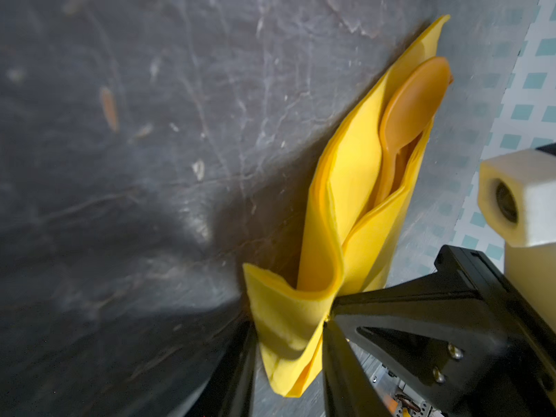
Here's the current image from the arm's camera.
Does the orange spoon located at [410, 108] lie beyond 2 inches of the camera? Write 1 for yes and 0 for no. 1
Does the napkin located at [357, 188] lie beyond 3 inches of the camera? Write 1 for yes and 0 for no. 1
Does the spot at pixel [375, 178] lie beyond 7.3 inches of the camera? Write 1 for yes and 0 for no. 0
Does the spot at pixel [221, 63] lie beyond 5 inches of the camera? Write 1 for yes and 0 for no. 0
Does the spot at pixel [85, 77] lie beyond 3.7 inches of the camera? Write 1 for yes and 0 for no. 0
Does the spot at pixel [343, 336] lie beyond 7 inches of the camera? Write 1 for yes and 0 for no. 0
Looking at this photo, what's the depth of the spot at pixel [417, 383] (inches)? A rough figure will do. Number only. 5
